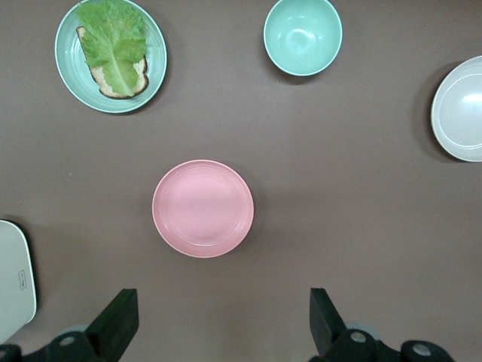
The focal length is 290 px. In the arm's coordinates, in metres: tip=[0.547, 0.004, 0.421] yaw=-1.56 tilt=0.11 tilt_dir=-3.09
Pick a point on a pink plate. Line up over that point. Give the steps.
Pink plate: at (203, 207)
Where the gripper would land: (236, 175)
Offset right in the picture ≈ -0.069 m
Offset up in the picture ≈ -0.069 m
Picture right, in the arm's axes = (cos(yaw), sin(yaw)) = (cos(-1.56), sin(-1.56)) = (0.011, -1.000)
Picture up, in the arm's axes = (-sin(yaw), cos(yaw)) = (1.000, 0.011)
Move = offset right * picture right + offset up * picture up = -0.069 * (0.011, -1.000) + (-0.069) * (1.000, 0.011) = (-0.070, 0.068) m
Target = tip + move = (0.547, 0.004) + (-0.070, 0.068) = (0.477, 0.072) m
Distance to move = sqrt((-0.070)^2 + 0.068^2) = 0.098 m
Lined up to begin with (within 0.02 m)? 0.098 >= 0.02, so no
